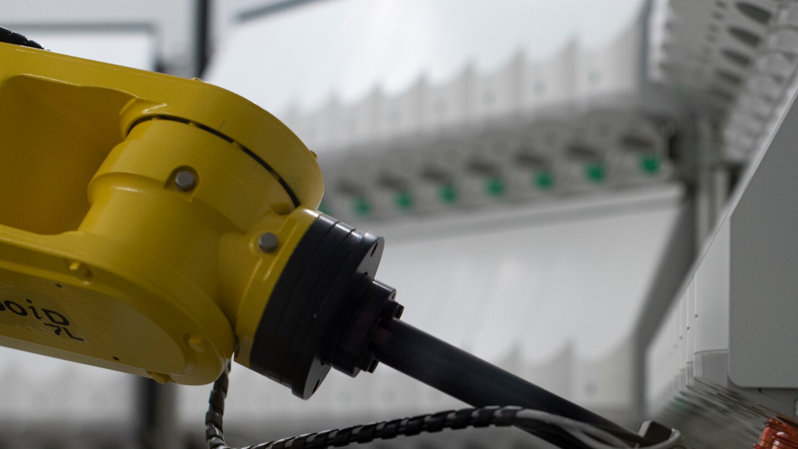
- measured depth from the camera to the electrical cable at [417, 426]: 21.8 inches
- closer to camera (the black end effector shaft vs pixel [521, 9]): the black end effector shaft
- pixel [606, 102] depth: 43.5 inches
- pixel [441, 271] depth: 50.7 inches
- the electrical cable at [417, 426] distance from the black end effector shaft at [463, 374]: 1.4 inches
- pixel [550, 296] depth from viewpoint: 46.9 inches
